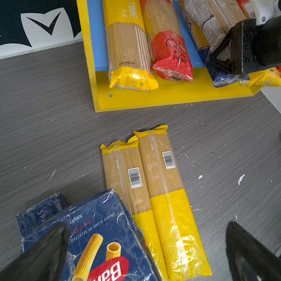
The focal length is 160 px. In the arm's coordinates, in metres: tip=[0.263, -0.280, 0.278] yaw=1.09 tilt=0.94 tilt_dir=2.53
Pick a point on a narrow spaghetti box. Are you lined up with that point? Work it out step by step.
Narrow spaghetti box: at (42, 212)
Spot straight below the gripper: (123, 229)
Gap right in the picture ≈ -0.141 m
Gap up in the picture ≈ 0.027 m
Picture right, in the arm's axes = (cos(yaw), sin(yaw)) = (cos(1.09), sin(1.09)) = (0.462, 0.887)
Picture up, in the arm's axes = (-sin(yaw), cos(yaw)) = (-0.887, 0.462)
Move = gap right * picture right + gap up * picture up = -0.141 * (0.462, 0.887) + 0.027 * (-0.887, 0.462) = (-0.089, -0.113) m
New position = tip + move = (0.263, -0.280) + (-0.089, -0.113) = (0.174, -0.393) m
Distance to move = sqrt((-0.089)^2 + (-0.113)^2) = 0.144 m
Lined up (within 0.02 m)? 0.144 >= 0.02, so no
